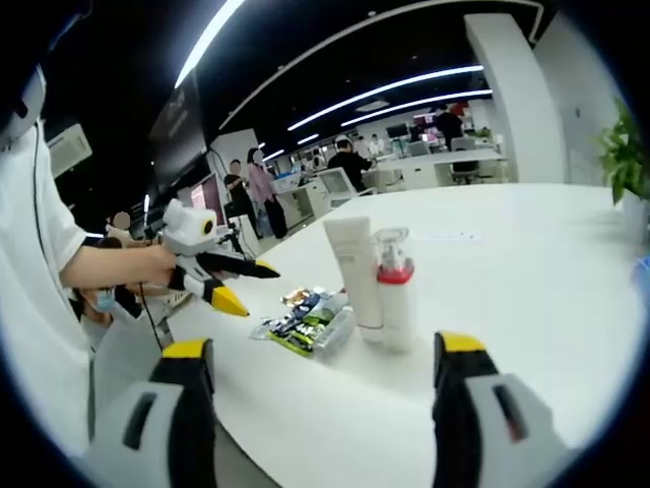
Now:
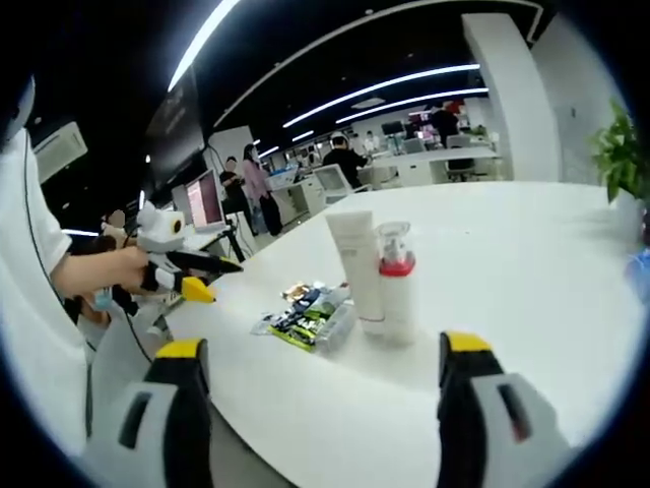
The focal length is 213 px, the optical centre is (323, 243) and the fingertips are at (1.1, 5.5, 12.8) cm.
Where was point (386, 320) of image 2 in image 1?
[384, 328]
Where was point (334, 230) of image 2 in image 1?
[331, 236]
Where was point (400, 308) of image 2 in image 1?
[398, 316]
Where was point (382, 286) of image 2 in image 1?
[380, 293]
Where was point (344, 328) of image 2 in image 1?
[342, 335]
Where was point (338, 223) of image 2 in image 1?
[335, 229]
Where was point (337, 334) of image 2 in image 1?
[335, 341]
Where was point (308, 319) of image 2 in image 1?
[307, 325]
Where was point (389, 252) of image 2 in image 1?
[387, 259]
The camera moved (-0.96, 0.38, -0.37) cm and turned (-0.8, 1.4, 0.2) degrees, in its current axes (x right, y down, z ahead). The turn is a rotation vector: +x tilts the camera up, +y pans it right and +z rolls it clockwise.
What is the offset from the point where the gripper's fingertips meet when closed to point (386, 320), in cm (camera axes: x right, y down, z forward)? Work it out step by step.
Match in image 1: (384, 328)
Lens distortion: small
Corrected for the turn = (384, 328) rotated by (0.8, -1.4, -0.2) degrees = (378, 324)
Disparity in x = 378 - 386 = -8 px, too small to triangulate
Depth ~ 26.2 cm
Right of the camera ~ 8.5 cm
Down from the camera ~ 10.4 cm
From the fingertips = (right, down, depth) - fingertips = (8.5, 10.4, 26.2) - (1.1, 5.5, 12.8) = (7.4, 4.9, 13.4) cm
Between the fingers? no
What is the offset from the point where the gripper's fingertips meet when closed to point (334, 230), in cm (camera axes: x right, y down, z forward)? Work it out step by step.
Match in image 1: (331, 236)
Lens distortion: small
Corrected for the turn = (331, 236) rotated by (0.8, -1.4, -0.2) degrees = (326, 233)
Disparity in x = 326 - 334 = -8 px, too small to triangulate
Depth ~ 25.2 cm
Right of the camera = (x - centre x) * depth / focal length = (334 - 323) * 25.2 / 213 = 1.3 cm
Down from the camera = (y - centre y) * depth / focal length = (230 - 243) * 25.2 / 213 = -1.5 cm
From the fingertips = (right, down, depth) - fingertips = (1.3, -1.5, 25.2) - (1.1, 5.5, 12.8) = (0.2, -7.0, 12.4) cm
Between the fingers? no
